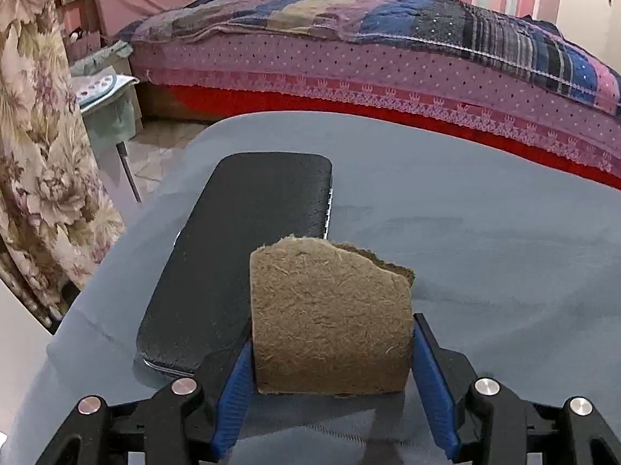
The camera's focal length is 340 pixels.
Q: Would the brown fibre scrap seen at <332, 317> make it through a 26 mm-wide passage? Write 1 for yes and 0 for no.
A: 0
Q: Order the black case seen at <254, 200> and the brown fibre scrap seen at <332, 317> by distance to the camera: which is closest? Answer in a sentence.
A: Comparing the black case seen at <254, 200> with the brown fibre scrap seen at <332, 317>, the nearer to the camera is the brown fibre scrap.
